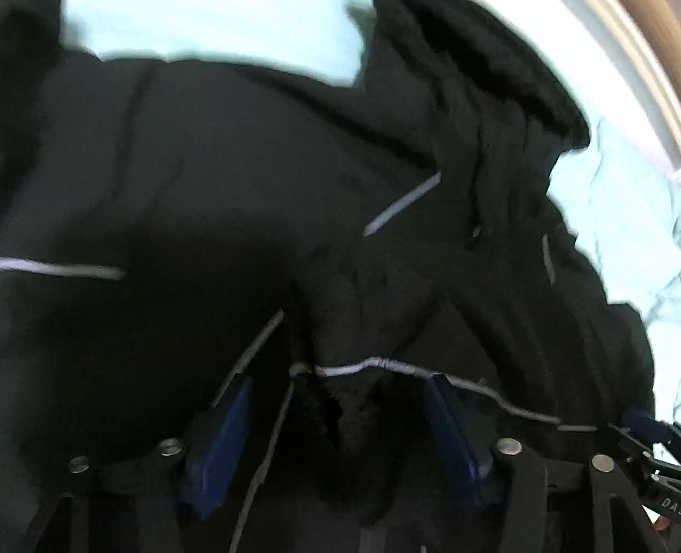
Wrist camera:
Measure how far the spot at pixel (x=397, y=219) and the spot at pixel (x=293, y=80) are from each other. Answer in centimetres. A rough figure will do.
Answer:
10 cm
Which is the far one, the spot at pixel (x=287, y=410) or the spot at pixel (x=293, y=80)?
Answer:
the spot at pixel (x=293, y=80)
How much distance separates the camera from the spot at pixel (x=549, y=115), in centimetres? A rough figure will do.
Answer:
29 cm
